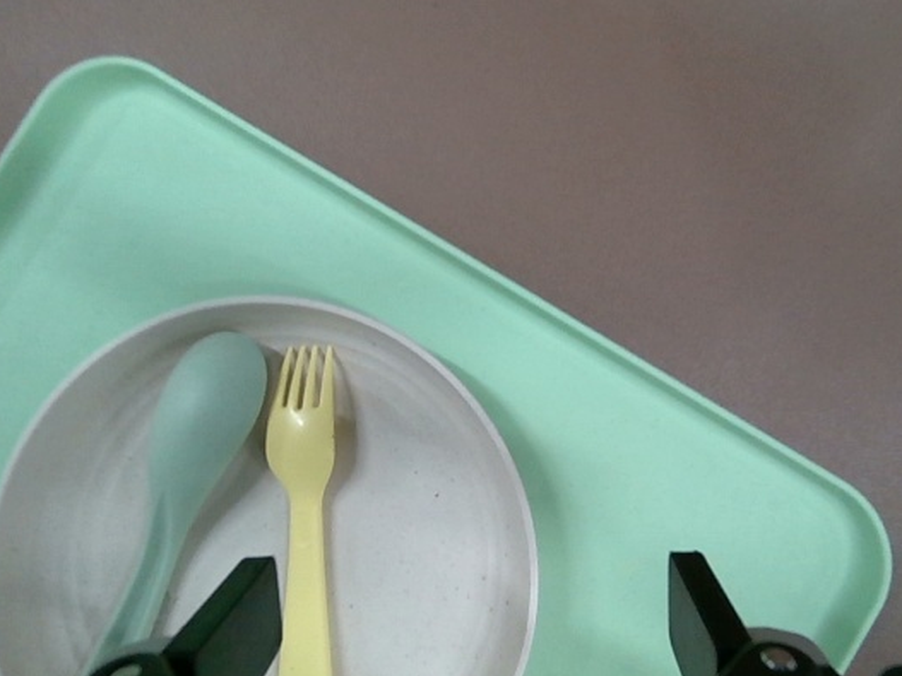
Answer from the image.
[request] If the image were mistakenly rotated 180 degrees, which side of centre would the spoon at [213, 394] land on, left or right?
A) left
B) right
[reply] B) right
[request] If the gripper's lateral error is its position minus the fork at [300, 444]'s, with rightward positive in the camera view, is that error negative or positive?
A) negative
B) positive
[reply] B) positive
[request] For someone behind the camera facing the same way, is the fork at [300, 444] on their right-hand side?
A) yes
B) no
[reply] B) no
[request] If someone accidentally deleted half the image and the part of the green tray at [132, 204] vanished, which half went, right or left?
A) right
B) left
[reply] B) left
